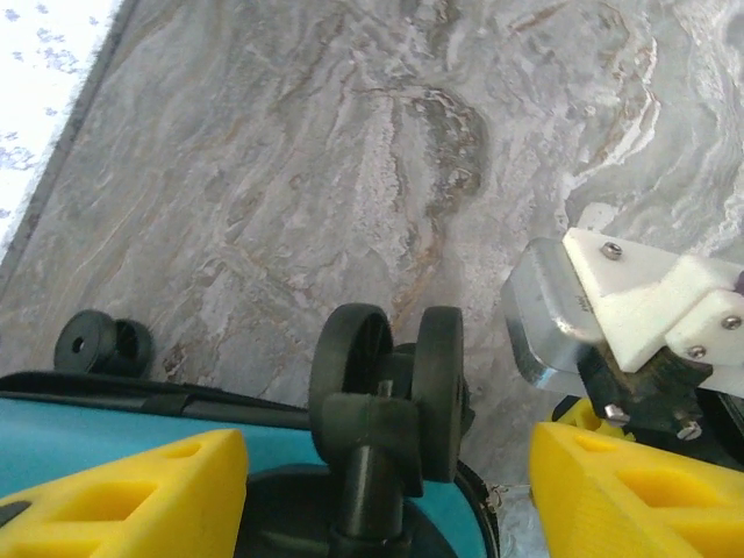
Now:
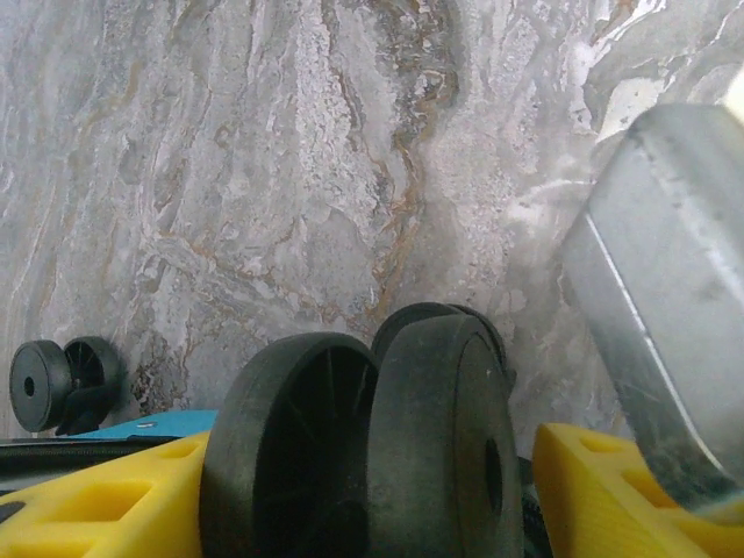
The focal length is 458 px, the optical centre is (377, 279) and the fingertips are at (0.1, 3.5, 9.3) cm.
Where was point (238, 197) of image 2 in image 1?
[298, 227]
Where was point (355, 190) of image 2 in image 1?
[391, 239]
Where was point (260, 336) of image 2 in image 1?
[290, 336]
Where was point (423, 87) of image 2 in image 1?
[455, 179]
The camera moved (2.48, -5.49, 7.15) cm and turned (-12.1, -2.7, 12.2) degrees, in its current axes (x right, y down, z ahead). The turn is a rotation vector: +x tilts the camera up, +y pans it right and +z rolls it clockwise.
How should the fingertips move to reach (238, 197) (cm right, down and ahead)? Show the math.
Match in image 1: (298, 227)
Lens distortion: small
Without the rotation = (298, 227) rotated by (12.1, 2.7, -12.2) degrees = (297, 143)
Parallax in x = 297 - 238 = 59 px
Pixels from centre = 297 - 377 = -80 px
Depth = (focal length * move right - pixels from centre * move ahead) / parallax = (458 * 2.48 - (-80) * 7.15) / 59 = (1135.84 - (-572)) / 59 = 1707.84 / 59 = 28.9 cm
Right of the camera = (x - centre x) * depth / focal length = (238 - 377) * 28.9 / 458 = -8.8 cm
Down from the camera = (y - centre y) * depth / focal length = (197 - 279) * 28.9 / 458 = -5.2 cm
Offset = (right, down, depth) - fingertips = (-8.8, -5.2, 28.9) - (0.1, 3.5, 9.3) = (-8.9, -8.7, 19.6) cm
Between the fingers? no
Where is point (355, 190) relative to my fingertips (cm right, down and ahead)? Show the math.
Match in image 1: (391, 239)
Lens distortion: small
Without the rotation = (391, 239) rotated by (12.1, 2.7, -12.2) degrees = (394, 134)
Parallax in y = 134 - 190 = -56 px
Pixels from centre = 134 - 279 = -145 px
Depth = (focal length * move down - pixels from centre * move ahead) / parallax = (458 * (-5.49) - (-145) * 7.15) / (-56) = (-2514.42 - (-1036.75)) / (-56) = -1477.67 / (-56) = 26.4 cm
Right of the camera = (x - centre x) * depth / focal length = (355 - 377) * 26.4 / 458 = -1.3 cm
Down from the camera = (y - centre y) * depth / focal length = (190 - 279) * 26.4 / 458 = -5.1 cm
Offset = (right, down, depth) - fingertips = (-1.3, -5.1, 26.4) - (0.1, 3.5, 9.3) = (-1.4, -8.6, 17.1) cm
Between the fingers? no
